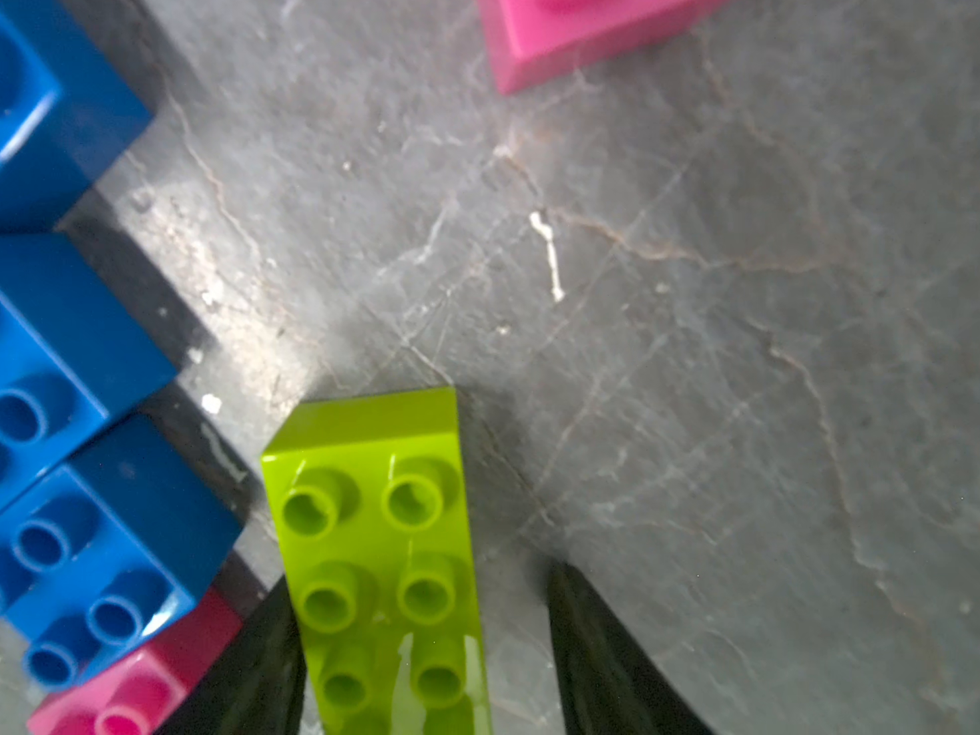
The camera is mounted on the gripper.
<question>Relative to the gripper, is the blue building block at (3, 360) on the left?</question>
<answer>Yes.</answer>
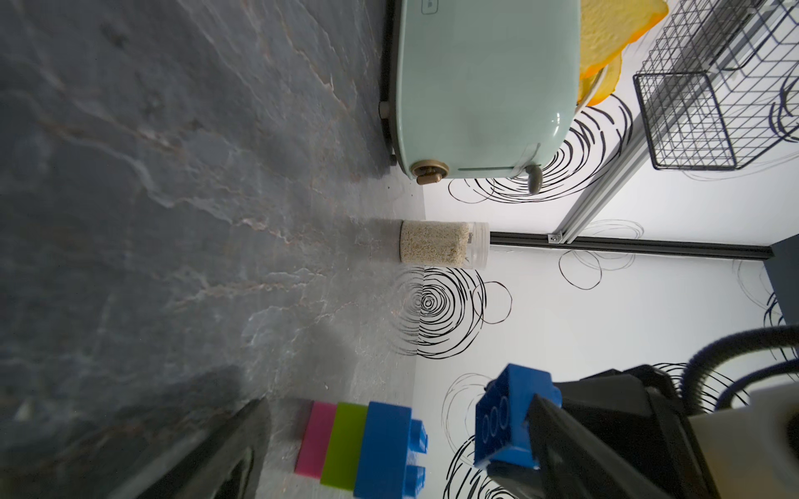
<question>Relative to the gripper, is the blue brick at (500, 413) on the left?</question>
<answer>No.</answer>
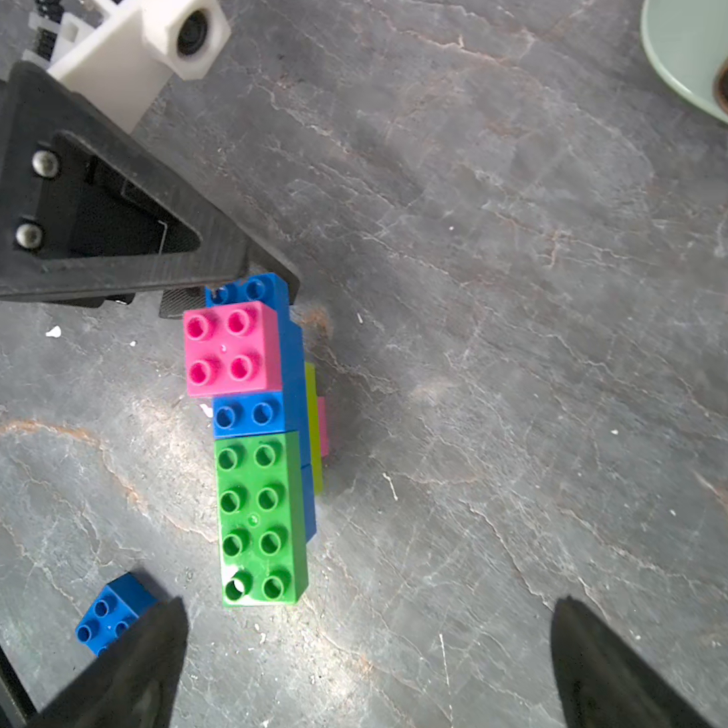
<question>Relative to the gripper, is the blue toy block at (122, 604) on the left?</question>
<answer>Yes.</answer>
